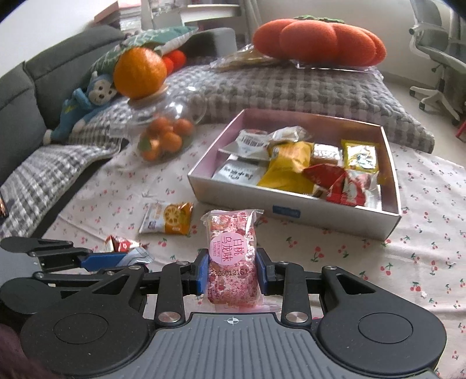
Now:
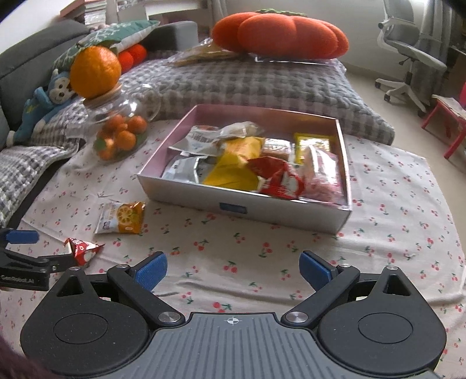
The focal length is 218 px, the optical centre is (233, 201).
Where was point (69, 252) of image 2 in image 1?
[111, 250]
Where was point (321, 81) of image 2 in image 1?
[364, 88]
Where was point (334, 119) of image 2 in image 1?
[379, 127]
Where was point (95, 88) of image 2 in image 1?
[140, 88]
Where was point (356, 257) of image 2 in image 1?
[403, 264]
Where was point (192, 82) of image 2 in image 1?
[238, 87]
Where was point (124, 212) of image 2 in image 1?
[172, 212]
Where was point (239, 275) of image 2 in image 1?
hidden
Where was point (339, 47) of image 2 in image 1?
[377, 54]
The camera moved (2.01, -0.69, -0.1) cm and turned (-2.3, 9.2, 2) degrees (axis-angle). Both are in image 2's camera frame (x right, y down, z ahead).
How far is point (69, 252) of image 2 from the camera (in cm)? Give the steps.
In image 1: (111, 250)
Lens distortion: too large to triangulate
Depth by eye ≈ 20.5 cm
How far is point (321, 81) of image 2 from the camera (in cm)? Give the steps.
In image 1: (364, 88)
Lens distortion: too large to triangulate
Depth by eye ≈ 36.5 cm
